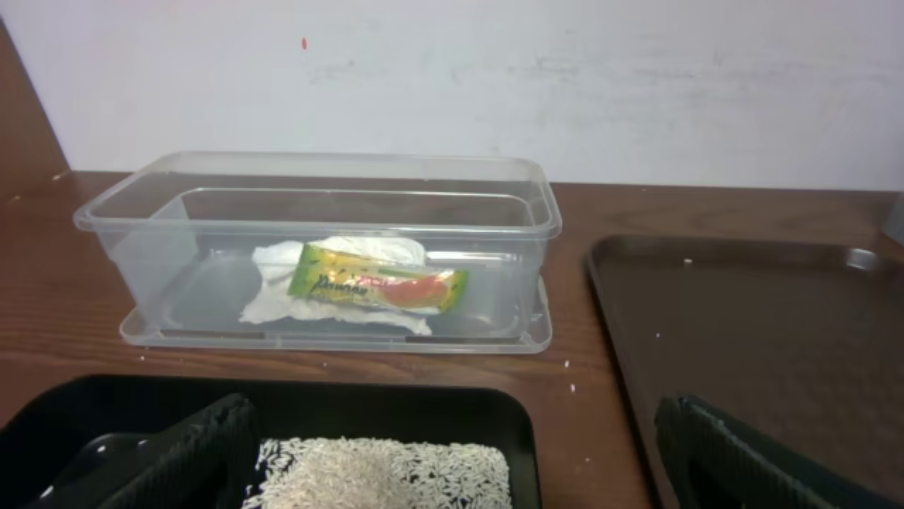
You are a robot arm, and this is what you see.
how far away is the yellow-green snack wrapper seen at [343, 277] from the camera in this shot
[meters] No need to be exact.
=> 0.32 m
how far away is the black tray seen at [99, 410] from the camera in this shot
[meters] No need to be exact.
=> 0.27 m
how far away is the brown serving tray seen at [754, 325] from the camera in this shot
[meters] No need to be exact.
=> 0.37 m
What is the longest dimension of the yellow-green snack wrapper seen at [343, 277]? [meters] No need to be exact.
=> 0.11 m
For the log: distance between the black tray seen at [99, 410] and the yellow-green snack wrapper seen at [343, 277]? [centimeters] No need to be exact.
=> 16 cm
